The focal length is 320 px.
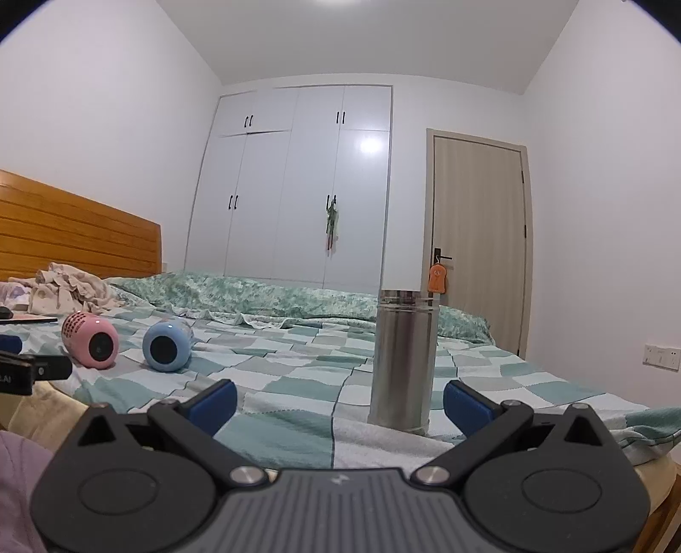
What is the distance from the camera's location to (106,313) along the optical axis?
3.108 ft

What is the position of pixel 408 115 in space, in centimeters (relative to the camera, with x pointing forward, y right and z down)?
(237.3, 57.7, -168.2)

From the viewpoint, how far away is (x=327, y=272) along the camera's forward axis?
2.425 m

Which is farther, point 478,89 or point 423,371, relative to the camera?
point 478,89

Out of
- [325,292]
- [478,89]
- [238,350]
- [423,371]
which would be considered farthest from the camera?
[478,89]

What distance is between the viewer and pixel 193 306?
1272 millimetres

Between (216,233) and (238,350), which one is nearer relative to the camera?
(238,350)

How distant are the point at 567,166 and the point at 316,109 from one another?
215.6 centimetres

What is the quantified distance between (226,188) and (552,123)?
2.833 meters

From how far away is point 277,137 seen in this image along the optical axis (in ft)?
8.204

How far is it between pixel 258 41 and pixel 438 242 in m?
2.428

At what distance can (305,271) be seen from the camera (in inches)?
96.28

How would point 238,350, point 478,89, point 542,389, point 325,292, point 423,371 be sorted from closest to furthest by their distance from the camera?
1. point 423,371
2. point 542,389
3. point 238,350
4. point 325,292
5. point 478,89

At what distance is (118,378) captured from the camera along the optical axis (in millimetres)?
341

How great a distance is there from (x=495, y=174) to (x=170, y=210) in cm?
275.0

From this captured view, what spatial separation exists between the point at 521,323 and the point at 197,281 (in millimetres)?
2295

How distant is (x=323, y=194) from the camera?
244.1cm

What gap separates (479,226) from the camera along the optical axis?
7.529 feet

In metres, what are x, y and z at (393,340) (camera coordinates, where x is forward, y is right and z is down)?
(0.289, 0.046, 0.031)

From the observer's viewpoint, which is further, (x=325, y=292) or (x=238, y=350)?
(x=325, y=292)

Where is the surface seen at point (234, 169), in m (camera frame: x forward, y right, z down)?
(2.545, -0.975, -1.238)

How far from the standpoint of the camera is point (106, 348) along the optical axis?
15.08 inches

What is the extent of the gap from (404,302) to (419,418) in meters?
0.113
